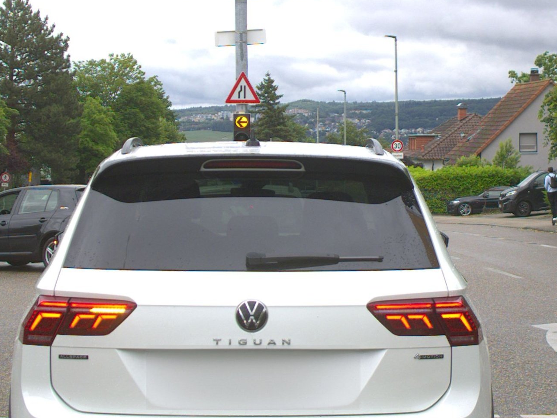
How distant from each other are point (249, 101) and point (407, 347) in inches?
1149

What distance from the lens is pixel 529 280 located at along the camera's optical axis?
21.8 metres

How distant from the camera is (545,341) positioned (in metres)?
13.8

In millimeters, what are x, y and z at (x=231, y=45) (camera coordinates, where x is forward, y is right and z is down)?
(34111, -1087, -3743)

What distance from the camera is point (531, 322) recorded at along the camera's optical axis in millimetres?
15541

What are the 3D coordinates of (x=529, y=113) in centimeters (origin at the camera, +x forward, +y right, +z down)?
(7801, 1325, -502)

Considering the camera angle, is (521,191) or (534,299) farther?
(521,191)

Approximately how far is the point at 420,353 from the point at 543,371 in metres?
7.01

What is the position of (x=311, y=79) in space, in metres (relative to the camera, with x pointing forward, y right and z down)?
(33.92, 0.76, -2.94)

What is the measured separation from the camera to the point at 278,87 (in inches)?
1337

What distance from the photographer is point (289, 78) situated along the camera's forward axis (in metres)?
34.1

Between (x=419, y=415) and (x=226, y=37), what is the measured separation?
1155 inches

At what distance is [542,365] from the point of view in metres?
12.1

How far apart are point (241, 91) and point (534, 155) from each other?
4704 centimetres

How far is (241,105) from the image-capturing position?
1338 inches

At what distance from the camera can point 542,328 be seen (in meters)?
15.0

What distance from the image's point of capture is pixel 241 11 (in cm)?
3381

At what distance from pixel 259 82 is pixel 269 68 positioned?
1.32ft

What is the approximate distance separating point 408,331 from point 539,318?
11403mm
